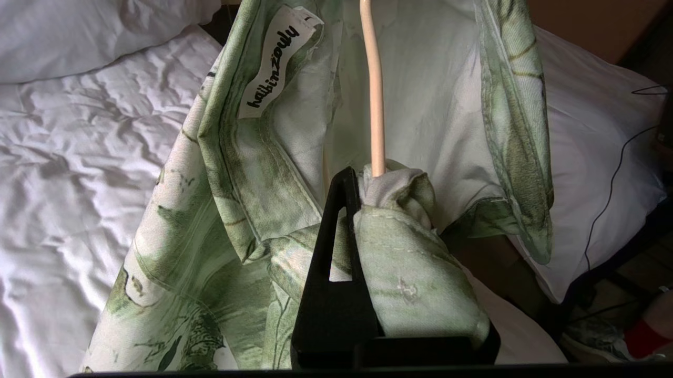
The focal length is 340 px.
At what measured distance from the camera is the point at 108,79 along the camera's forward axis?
2.410 ft

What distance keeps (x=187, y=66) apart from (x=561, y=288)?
124.3 centimetres

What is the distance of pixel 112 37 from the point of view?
0.739 m

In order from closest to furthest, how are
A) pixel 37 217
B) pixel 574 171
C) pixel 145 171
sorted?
1. pixel 37 217
2. pixel 145 171
3. pixel 574 171

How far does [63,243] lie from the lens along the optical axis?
0.452 meters

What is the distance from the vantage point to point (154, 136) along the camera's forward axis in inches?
24.89

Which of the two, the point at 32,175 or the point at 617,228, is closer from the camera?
the point at 32,175

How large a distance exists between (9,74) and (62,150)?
0.239 meters

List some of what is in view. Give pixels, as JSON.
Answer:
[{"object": "cream wire hanger", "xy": [374, 104]}, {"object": "light green leaf-print shirt", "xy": [252, 173]}]

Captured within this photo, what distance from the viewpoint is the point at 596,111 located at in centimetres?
95.6

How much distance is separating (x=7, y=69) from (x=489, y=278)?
1481 mm

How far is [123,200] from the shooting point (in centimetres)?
51.9

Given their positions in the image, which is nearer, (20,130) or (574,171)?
(20,130)

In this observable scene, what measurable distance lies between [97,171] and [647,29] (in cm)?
253.1

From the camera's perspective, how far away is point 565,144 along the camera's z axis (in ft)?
3.090

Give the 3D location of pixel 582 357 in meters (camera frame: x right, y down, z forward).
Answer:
(0.853, 0.569, 1.154)

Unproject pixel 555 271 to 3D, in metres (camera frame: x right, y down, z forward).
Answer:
(0.678, 0.241, 1.036)

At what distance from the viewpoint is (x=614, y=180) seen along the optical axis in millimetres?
913
